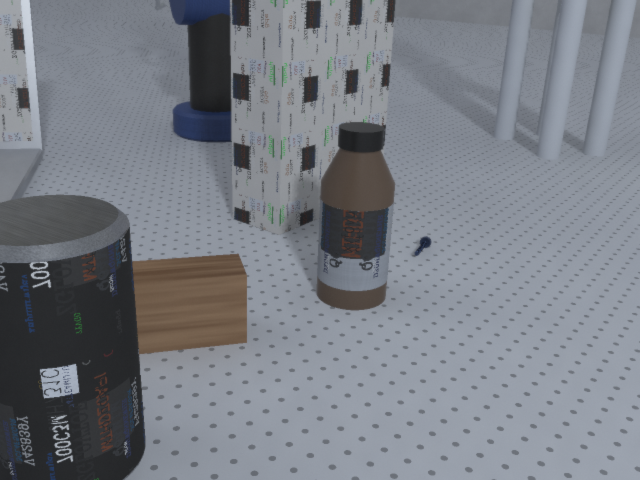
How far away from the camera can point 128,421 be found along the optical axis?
11.65 inches

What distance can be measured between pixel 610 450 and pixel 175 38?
1825 millimetres

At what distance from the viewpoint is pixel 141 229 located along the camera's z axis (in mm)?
588

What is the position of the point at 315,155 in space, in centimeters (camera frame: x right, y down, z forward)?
(-0.4, -7.5, 59.7)

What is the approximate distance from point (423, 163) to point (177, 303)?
48.7 centimetres

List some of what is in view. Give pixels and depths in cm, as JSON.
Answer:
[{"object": "block", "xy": [190, 302], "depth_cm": 40.1}]

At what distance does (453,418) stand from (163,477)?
15.2 centimetres

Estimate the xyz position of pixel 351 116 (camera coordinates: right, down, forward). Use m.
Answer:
(0.029, -0.114, 0.626)

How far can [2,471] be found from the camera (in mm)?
289

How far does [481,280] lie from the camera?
51.9cm

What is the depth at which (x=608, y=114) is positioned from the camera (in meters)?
0.86

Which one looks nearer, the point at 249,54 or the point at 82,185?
the point at 249,54

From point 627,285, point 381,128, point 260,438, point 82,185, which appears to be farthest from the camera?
point 82,185

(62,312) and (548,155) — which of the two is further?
(548,155)

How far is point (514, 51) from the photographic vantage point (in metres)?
0.90

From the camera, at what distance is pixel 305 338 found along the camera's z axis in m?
0.43

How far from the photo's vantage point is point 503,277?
52.5 centimetres

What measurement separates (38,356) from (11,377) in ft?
0.05
